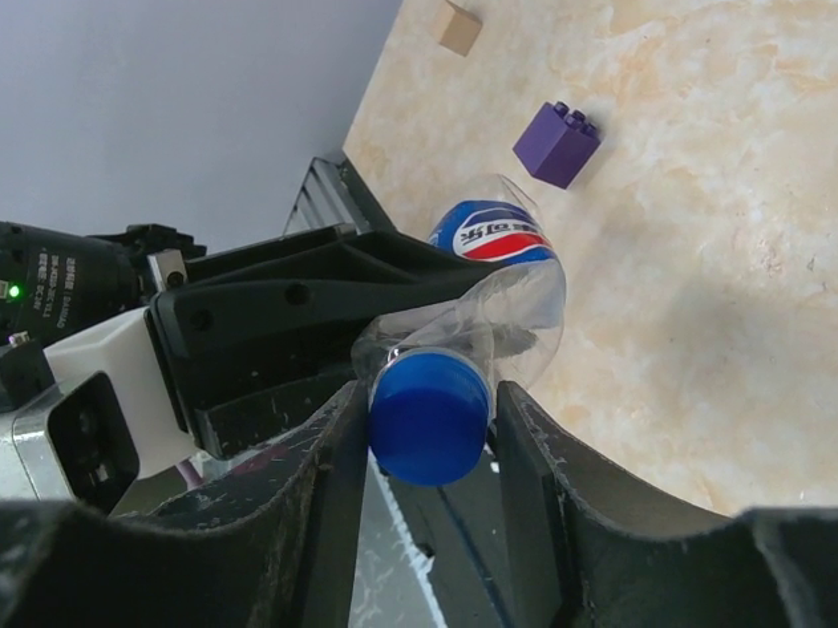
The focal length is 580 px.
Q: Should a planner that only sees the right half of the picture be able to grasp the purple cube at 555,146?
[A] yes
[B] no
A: [A]
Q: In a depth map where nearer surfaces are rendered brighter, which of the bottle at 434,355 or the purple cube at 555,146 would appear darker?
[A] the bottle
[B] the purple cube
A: [B]
